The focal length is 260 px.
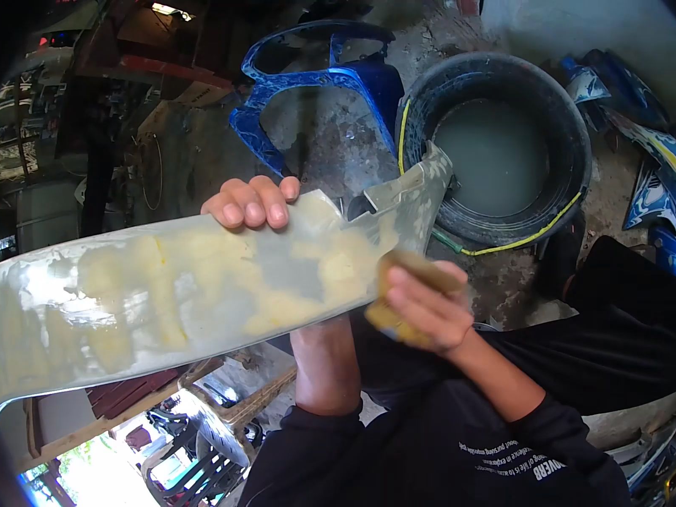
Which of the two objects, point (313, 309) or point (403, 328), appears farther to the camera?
point (403, 328)

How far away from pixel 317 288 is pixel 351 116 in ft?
2.153

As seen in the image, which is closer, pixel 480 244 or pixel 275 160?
pixel 480 244

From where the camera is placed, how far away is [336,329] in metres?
0.203

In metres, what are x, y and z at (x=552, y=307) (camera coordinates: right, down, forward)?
(0.560, 0.140, 0.500)

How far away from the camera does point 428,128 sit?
1.457ft

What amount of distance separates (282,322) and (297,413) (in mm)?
231

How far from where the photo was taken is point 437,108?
0.417 metres

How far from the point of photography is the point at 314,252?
180 millimetres

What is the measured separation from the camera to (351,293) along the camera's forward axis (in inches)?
7.32

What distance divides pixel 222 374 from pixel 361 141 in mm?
1425

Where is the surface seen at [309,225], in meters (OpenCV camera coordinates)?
(-0.020, -0.020, 0.183)

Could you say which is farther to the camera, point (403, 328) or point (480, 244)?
point (480, 244)

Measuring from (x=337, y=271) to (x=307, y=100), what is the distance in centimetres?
75.6

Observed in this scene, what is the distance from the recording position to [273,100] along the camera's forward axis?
80.9 cm

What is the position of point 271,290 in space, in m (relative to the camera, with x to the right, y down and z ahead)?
(-0.041, 0.022, 0.154)

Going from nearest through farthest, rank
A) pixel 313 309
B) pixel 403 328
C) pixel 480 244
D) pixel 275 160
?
pixel 313 309 → pixel 403 328 → pixel 480 244 → pixel 275 160

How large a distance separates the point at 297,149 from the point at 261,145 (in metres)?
0.191

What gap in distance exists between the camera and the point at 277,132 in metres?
0.825

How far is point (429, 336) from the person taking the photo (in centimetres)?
21.5

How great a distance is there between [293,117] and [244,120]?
0.866 feet

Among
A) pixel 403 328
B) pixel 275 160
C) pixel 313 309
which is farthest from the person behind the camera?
pixel 275 160

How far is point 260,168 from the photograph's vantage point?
87.6 centimetres
